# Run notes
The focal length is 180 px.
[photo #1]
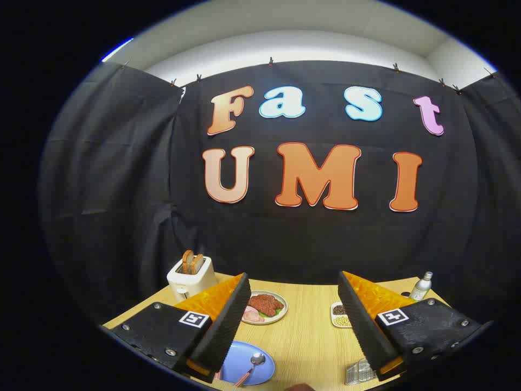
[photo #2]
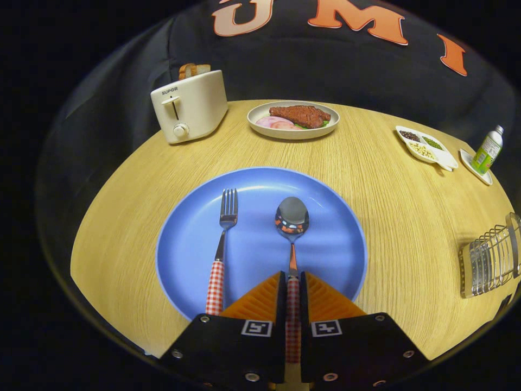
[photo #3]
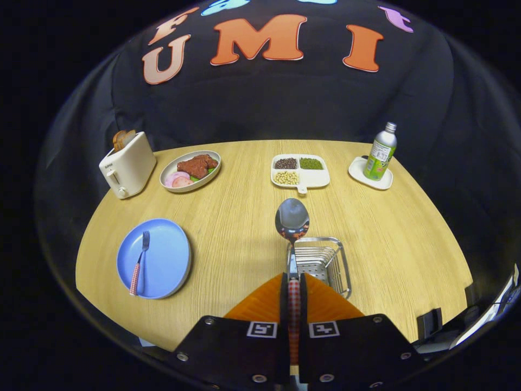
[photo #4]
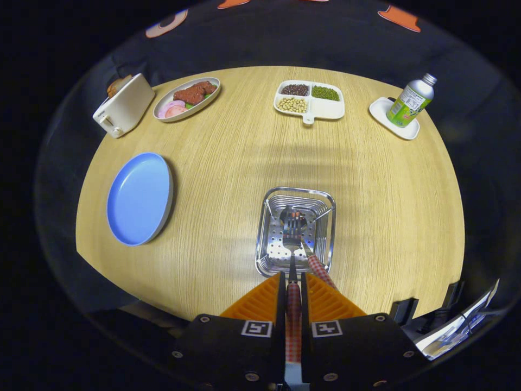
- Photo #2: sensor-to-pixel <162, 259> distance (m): 0.15
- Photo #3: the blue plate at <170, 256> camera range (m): 0.31
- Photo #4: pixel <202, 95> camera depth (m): 0.38
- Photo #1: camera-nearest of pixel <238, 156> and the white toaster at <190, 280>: white toaster at <190, 280>
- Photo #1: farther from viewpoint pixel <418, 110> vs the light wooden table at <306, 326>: pixel <418, 110>
